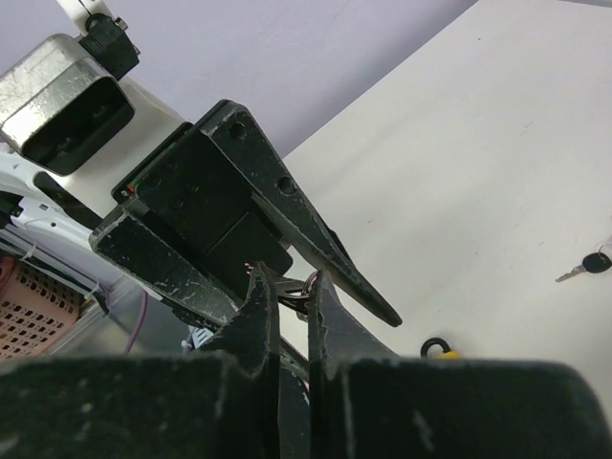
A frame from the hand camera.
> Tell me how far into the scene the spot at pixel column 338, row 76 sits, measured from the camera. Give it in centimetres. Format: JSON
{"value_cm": 82.4}
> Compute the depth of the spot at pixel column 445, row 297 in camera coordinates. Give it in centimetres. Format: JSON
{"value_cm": 49.5}
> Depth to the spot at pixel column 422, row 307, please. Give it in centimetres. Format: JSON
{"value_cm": 50.1}
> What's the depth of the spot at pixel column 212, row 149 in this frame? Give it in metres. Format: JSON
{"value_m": 0.190}
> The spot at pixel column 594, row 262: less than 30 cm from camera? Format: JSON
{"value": false}
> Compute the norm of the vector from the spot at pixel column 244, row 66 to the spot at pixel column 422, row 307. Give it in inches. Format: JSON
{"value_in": 20.4}
